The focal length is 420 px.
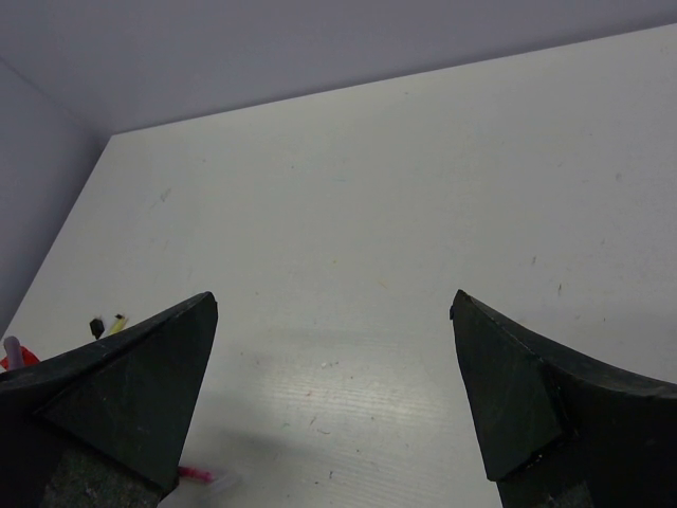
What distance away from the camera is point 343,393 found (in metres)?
0.41

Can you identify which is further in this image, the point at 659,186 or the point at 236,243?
the point at 236,243

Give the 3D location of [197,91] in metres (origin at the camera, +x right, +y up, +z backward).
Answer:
(-0.259, 0.277, -0.713)

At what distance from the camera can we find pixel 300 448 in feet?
1.32

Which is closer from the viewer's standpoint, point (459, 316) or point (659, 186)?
point (459, 316)

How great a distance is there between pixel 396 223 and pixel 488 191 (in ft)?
0.35

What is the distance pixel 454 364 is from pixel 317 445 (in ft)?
0.50

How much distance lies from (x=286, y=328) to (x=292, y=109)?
14.52 inches

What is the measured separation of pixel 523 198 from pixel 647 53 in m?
0.22

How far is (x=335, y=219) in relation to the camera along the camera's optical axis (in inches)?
20.51

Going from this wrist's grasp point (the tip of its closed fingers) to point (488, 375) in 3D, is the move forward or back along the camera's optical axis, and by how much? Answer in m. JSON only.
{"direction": "back", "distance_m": 0.037}

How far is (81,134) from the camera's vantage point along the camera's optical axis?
86.9 centimetres

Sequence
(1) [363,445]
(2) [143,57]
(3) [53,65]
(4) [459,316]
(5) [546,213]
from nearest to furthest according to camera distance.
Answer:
(4) [459,316] < (1) [363,445] < (5) [546,213] < (2) [143,57] < (3) [53,65]

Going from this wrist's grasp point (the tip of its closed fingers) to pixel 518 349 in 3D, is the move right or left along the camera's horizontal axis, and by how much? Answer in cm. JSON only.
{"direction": "right", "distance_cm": 4.4}

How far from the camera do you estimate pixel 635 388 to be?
68 mm

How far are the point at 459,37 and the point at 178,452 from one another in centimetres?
57.1

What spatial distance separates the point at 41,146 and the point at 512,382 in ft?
3.20

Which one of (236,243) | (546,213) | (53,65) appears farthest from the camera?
(53,65)

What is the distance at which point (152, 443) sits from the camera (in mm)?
103

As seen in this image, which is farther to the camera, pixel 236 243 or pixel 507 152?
pixel 236 243

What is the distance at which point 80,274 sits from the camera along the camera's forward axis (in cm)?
68.2

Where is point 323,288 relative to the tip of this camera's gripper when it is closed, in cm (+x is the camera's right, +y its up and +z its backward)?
(-2.2, -2.4, -33.1)

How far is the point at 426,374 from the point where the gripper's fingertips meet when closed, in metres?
0.27

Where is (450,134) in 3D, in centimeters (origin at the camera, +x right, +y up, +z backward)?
(12.8, 14.5, -51.3)

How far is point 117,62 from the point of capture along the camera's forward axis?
69.1cm

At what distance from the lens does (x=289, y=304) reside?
489 mm

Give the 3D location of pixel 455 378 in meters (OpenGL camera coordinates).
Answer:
(0.099, -0.115, -0.378)
